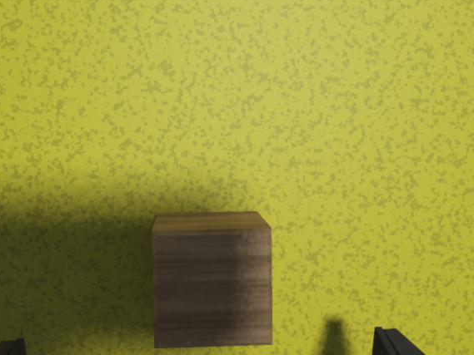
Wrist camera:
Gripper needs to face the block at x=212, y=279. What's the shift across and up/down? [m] right: 0.002, up: 0.013
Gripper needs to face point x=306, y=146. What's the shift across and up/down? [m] right: 0.023, up: 0.028
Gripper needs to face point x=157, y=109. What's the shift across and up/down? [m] left: 0.008, up: 0.036
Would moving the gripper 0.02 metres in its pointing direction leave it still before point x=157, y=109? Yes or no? Yes
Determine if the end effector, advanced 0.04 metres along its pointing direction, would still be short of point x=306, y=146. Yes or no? No
